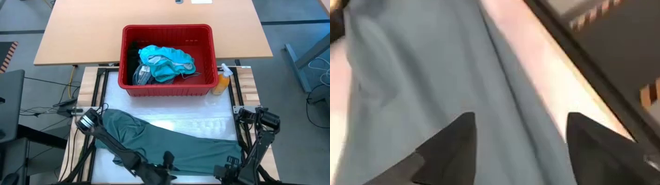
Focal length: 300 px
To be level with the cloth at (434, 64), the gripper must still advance 25 cm.
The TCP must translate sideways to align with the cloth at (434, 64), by 8 cm to the left.
